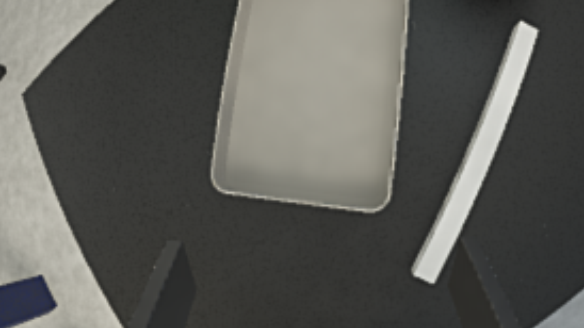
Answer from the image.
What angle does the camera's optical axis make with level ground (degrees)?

78

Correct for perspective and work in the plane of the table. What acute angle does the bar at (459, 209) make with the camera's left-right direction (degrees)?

65

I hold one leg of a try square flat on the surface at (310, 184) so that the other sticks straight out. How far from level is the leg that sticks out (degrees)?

90

